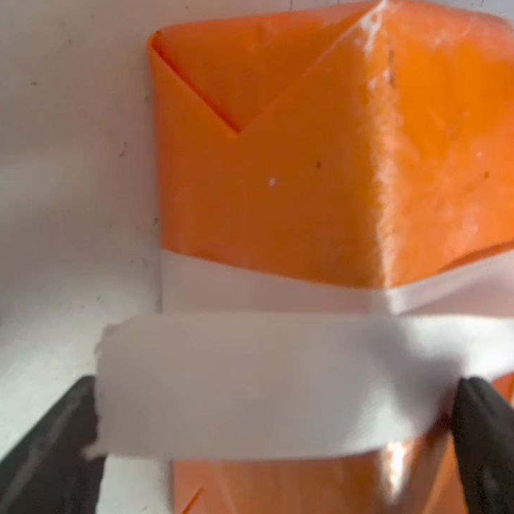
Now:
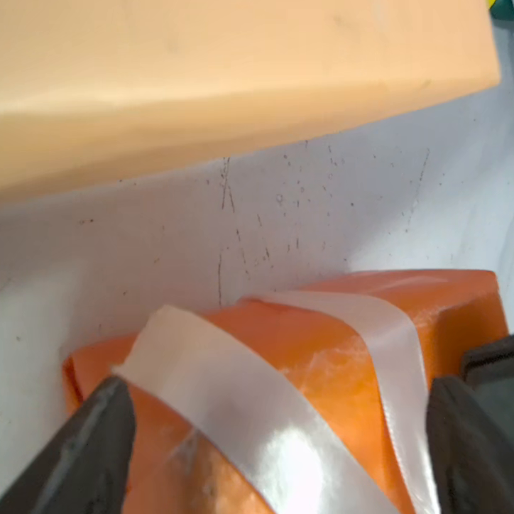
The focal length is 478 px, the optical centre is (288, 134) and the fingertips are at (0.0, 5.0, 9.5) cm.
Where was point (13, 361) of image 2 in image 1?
out of view
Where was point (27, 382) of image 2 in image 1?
[91, 5]
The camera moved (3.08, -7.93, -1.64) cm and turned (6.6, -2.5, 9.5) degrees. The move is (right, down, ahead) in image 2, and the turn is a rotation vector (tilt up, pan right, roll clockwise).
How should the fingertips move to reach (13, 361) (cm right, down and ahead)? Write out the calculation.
Match in image 1: out of view, so can't triangulate
Estimated depth ≈ 14.5 cm
Right of the camera ≈ -8.4 cm
Down from the camera ≈ 6.5 cm
Offset = (right, down, depth) - fingertips = (-8.4, 6.5, 14.5) - (0.0, 5.0, 9.5) = (-8.4, 1.5, 5.0) cm
Between the fingers? no
